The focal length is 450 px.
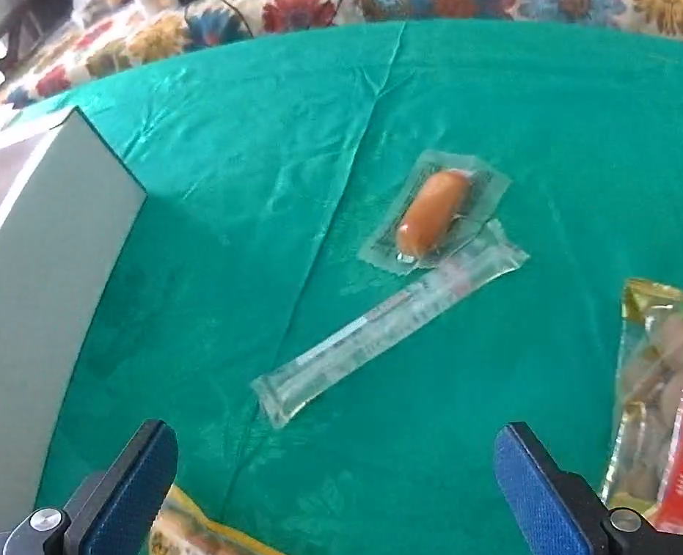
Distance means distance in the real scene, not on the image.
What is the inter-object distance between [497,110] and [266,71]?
21.5 cm

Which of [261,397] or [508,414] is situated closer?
[508,414]

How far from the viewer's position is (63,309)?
0.880 feet

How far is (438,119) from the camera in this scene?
0.29m

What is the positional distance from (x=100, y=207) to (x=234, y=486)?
0.22 m

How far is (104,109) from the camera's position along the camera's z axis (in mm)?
448

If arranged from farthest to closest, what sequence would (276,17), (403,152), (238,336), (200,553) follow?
(276,17)
(403,152)
(238,336)
(200,553)

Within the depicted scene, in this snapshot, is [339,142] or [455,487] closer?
[455,487]

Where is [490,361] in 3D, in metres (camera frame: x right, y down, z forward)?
(0.069, 0.038, 0.198)

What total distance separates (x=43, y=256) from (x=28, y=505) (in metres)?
0.17

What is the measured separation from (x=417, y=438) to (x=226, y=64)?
0.40 meters

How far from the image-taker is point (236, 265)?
268 mm

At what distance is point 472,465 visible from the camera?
0.18 metres

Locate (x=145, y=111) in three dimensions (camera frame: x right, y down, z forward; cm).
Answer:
(-19.9, -17.3, 41.1)

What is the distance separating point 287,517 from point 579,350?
155 mm

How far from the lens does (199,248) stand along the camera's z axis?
284 mm

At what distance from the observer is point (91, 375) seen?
255 mm

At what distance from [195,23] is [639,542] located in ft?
2.98

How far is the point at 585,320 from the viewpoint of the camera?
0.20 m

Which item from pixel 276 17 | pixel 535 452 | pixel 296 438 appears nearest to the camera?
pixel 535 452

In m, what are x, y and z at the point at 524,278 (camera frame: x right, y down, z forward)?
(0.092, 0.000, 0.215)

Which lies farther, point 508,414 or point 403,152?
point 403,152

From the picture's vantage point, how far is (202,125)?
1.193 feet
